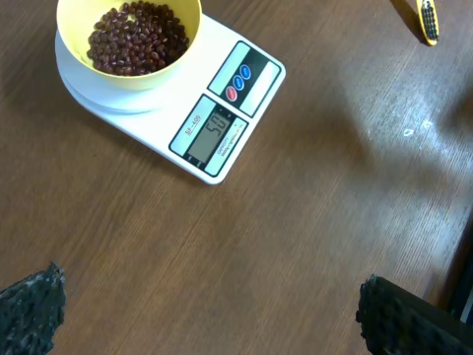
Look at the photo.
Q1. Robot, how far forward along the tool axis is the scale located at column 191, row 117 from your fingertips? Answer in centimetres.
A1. about 24.0 cm

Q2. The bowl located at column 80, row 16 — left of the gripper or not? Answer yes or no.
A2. yes

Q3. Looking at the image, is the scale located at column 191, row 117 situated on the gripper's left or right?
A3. left

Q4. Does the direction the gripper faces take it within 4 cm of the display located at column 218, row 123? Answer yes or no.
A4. yes

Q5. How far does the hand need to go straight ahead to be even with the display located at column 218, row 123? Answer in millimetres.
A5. about 242 mm

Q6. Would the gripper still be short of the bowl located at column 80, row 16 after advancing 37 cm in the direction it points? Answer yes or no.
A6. no

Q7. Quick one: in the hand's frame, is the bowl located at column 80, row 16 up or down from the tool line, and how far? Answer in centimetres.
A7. up 7.7 cm

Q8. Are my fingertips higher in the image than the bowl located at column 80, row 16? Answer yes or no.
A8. no

